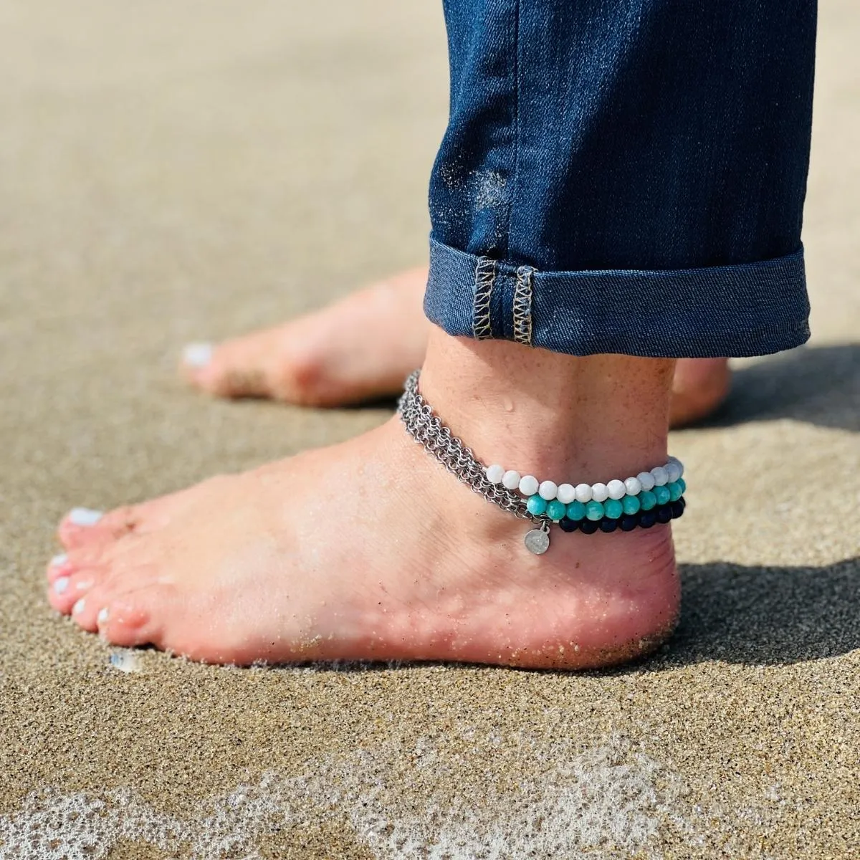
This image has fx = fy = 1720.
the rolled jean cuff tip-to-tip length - 13.9 cm
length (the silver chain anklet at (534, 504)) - 11.8 cm
